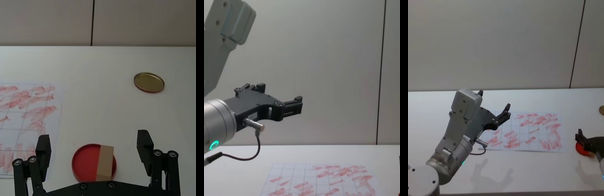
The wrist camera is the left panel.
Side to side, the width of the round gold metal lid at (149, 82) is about 3 inches.
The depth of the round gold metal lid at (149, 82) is 18 inches.
